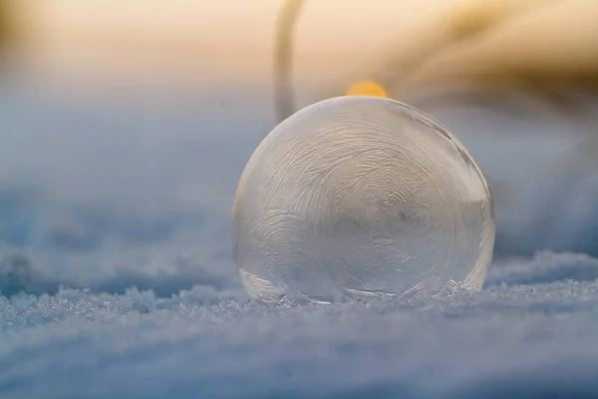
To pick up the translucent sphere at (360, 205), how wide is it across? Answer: It measures about 4.4 cm.
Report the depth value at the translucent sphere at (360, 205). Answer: About 22.2 cm.
